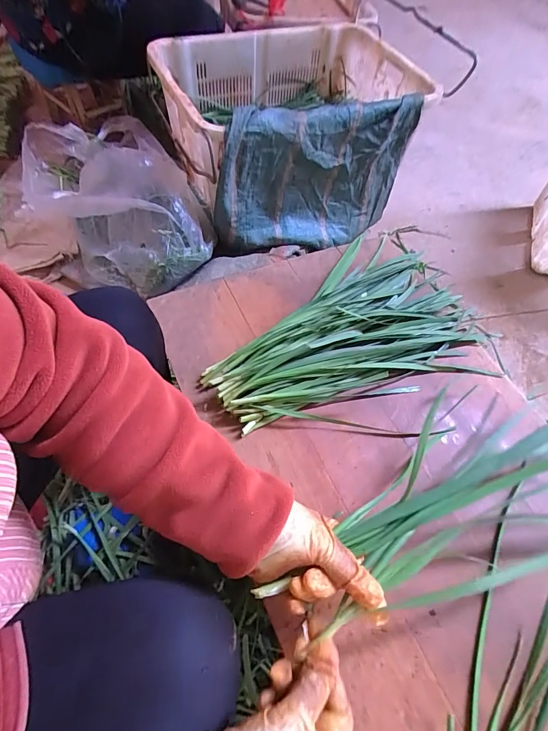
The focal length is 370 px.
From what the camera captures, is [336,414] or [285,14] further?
[285,14]

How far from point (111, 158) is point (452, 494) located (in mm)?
978

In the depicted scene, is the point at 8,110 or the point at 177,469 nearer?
the point at 177,469

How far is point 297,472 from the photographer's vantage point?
42.7cm

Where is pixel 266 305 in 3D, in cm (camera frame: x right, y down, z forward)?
(-1.1, -8.7, 53.7)

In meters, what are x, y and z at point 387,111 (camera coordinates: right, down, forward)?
(0.260, -0.583, 0.854)

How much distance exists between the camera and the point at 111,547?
54.2 cm

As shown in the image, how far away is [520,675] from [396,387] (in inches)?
12.03

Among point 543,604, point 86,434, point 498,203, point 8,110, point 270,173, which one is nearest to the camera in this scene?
point 86,434

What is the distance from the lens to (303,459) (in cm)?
43.2

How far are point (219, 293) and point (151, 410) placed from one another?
29.1cm

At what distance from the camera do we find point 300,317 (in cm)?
49.4

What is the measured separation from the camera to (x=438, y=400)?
0.484 metres

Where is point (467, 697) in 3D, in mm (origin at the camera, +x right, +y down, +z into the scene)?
(173, 298, 334)

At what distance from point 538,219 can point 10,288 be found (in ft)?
4.660

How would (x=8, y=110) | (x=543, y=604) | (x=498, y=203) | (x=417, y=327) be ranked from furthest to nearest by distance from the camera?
(x=498, y=203)
(x=8, y=110)
(x=417, y=327)
(x=543, y=604)

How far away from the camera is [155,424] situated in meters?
0.286

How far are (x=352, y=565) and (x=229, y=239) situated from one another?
32.93 inches

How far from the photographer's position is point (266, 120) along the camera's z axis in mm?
739

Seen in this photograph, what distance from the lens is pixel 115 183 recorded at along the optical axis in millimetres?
930

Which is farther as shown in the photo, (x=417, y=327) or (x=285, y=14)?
(x=285, y=14)

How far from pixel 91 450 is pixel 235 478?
10.9 cm

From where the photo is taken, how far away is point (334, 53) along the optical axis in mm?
1036
